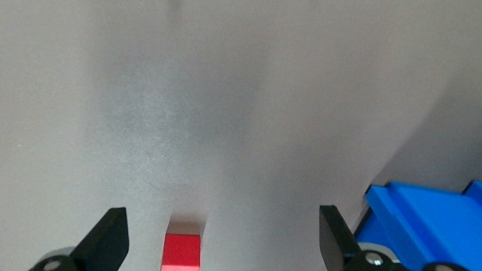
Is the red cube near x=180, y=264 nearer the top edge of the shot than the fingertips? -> No.
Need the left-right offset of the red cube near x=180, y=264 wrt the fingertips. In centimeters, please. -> Around 4.7 cm to the left.
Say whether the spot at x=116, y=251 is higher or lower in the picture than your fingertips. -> In the picture, the spot at x=116, y=251 appears lower than the fingertips.
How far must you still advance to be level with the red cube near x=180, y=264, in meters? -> About 0.119 m along the axis.
